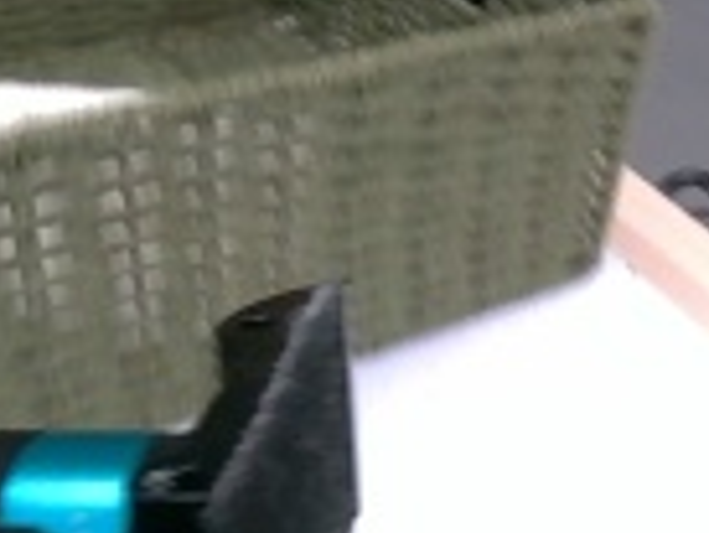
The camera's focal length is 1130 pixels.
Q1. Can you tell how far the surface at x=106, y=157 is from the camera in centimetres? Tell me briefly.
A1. 30.7 centimeters, roughly.

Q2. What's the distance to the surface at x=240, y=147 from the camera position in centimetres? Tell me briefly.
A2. Maybe 32.7 centimeters.

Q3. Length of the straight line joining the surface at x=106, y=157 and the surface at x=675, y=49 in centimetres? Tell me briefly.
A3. Around 204.1 centimeters, point to point.

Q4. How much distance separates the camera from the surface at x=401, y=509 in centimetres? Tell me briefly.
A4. The camera is 35.0 centimeters from the surface at x=401, y=509.

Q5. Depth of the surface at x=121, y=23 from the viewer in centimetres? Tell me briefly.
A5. About 57.6 centimeters from the camera.

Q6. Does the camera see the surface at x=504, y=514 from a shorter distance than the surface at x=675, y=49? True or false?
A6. true

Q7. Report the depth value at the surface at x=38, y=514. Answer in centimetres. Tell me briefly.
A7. Its depth is about 7.9 centimeters.

